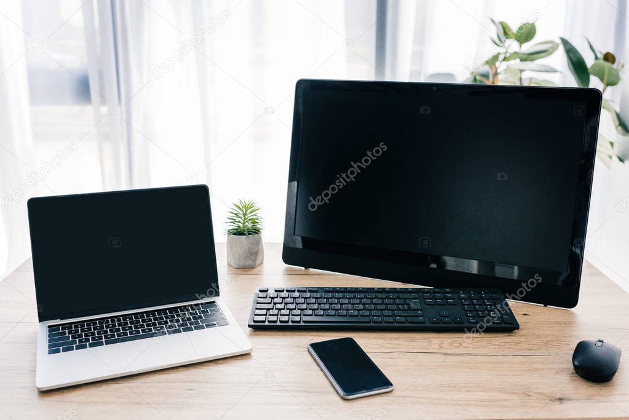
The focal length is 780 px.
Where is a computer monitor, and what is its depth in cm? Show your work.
Location: (443, 186)
Edges: (290, 173), (589, 195)
Size in the image = √((589 - 290)² + (195 - 173)²) = 300 px
Real size ≈ 52.3 cm
Depth = focal length · real size / size in the image = 780 · 52.3 / 300 = 136.0 cm
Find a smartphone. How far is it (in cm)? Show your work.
Location: (349, 368)
Edges: (312, 342), (388, 392)
Size in the image = √((388 - 312)² + (392 - 342)²) = 91 px
Real size ≈ 13.1 cm
Depth = focal length · real size / size in the image = 780 · 13.1 / 91 = 112.3 cm
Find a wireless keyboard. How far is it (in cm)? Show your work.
Location: (380, 308)
Edges: (252, 308), (513, 313)
Size in the image = √((513 - 252)² + (313 - 308)²) = 261 px
Real size ≈ 42.7 cm
Depth = focal length · real size / size in the image = 780 · 42.7 / 261 = 127.6 cm
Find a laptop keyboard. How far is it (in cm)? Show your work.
Location: (133, 327)
Edges: (48, 339), (222, 313)
Size in the image = √((222 - 48)² + (339 - 313)²) = 176 px
Real size ≈ 27.6 cm
Depth = focal length · real size / size in the image = 780 · 27.6 / 176 = 122.3 cm
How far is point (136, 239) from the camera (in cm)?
128.8
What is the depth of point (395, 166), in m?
1.389
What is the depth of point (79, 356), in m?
1.149
